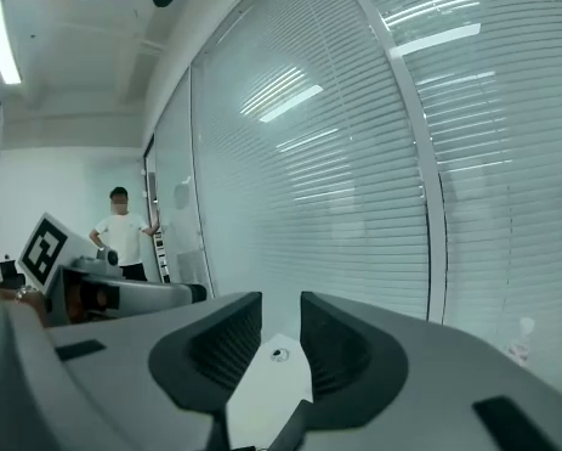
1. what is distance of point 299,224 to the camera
about 58.6 centimetres
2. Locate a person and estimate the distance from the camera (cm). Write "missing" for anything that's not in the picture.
119,234, 184.9 centimetres
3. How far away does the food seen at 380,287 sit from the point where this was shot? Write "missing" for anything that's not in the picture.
missing
